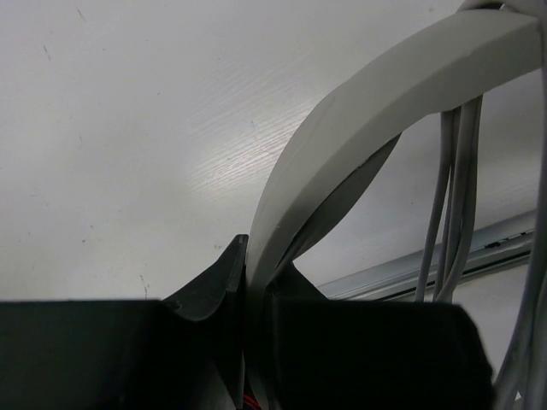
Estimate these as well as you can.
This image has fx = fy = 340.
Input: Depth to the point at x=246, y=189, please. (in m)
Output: 0.360 m
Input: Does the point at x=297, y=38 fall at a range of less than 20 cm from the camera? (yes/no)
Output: no
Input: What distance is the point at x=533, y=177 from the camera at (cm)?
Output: 28.9 cm
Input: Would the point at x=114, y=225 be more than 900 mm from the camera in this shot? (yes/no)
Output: no
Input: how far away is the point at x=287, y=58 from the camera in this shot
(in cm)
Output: 31.9 cm
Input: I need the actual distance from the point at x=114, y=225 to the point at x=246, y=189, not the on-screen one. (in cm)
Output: 18.1 cm
